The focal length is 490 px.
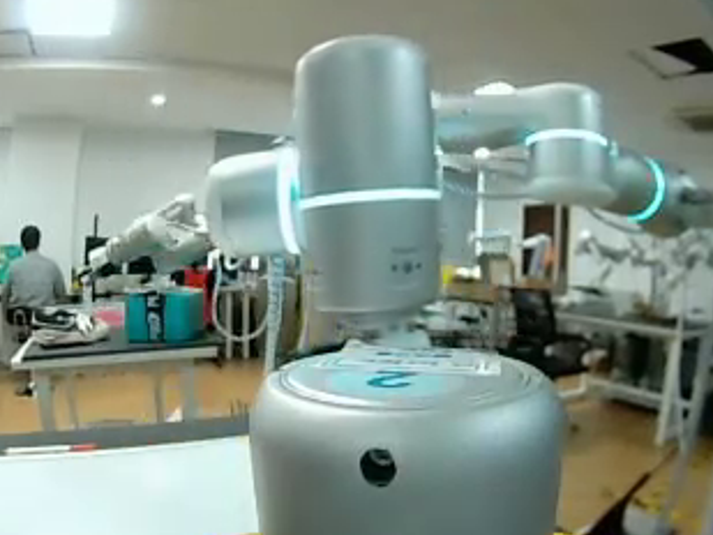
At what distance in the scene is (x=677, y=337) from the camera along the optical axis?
246.1 cm

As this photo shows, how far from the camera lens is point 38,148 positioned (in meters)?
3.980

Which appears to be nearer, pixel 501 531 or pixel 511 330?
pixel 501 531

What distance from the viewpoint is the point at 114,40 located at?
3.092 metres

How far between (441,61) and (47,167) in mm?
3743

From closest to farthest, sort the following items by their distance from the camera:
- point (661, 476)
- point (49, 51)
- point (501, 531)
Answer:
point (501, 531) < point (661, 476) < point (49, 51)

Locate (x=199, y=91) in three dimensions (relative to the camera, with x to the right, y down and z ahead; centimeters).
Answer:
(-143.7, -161.1, 407.5)

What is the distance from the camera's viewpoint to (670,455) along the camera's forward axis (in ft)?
7.464

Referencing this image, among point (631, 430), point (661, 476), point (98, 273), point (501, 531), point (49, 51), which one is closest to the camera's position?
point (501, 531)

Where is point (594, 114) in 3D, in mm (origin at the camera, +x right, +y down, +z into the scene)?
(338, -236, 634)

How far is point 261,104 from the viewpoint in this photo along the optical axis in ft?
14.758

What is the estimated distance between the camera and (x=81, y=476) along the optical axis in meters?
0.491

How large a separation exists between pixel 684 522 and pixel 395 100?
7.078 feet

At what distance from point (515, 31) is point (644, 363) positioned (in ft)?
8.600

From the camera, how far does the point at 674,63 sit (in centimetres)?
269.0

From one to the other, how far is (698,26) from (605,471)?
2676mm

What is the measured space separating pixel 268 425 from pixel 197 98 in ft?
15.394

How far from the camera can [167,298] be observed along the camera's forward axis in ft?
4.995

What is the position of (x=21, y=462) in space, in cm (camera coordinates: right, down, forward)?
(-45.5, 23.4, 49.9)

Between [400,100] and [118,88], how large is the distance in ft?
14.304

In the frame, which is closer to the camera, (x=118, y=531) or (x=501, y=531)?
(x=501, y=531)

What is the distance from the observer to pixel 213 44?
3.374m

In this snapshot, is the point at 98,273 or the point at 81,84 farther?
the point at 81,84
